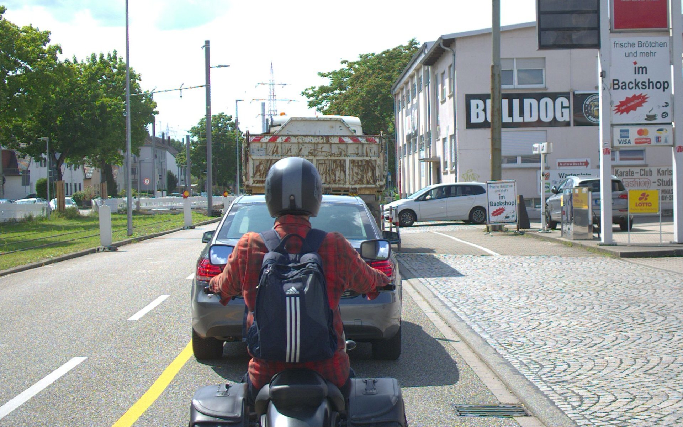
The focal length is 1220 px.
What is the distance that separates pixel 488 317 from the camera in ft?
46.4

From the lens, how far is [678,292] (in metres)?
15.9

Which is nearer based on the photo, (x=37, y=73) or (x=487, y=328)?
(x=487, y=328)

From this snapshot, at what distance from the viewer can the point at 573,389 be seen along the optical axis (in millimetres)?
8966

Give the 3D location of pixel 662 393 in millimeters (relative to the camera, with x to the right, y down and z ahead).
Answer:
(2338, 1324, 8822)

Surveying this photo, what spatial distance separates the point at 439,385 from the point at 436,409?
109 cm

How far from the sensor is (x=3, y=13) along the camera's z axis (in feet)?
192

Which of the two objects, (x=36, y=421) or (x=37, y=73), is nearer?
(x=36, y=421)

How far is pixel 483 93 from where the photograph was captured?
4948cm

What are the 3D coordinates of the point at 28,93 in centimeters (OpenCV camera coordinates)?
(-1513, -559, 5937)

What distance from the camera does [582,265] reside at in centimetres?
2170

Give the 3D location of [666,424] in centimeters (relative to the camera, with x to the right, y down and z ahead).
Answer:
(210, 137, 784)

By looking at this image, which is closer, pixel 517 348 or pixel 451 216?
pixel 517 348

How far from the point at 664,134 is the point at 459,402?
17866 mm

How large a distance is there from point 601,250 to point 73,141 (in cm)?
5575

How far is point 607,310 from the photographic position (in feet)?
46.6

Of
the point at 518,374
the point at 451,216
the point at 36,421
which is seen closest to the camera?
the point at 36,421

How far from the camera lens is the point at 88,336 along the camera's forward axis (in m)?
12.7

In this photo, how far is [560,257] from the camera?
23670 millimetres

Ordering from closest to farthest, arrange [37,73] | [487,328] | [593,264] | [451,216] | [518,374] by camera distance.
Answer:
[518,374] → [487,328] → [593,264] → [451,216] → [37,73]

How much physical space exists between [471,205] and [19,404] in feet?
126

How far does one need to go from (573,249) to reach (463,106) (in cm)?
2633

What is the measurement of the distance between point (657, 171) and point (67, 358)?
1639 inches
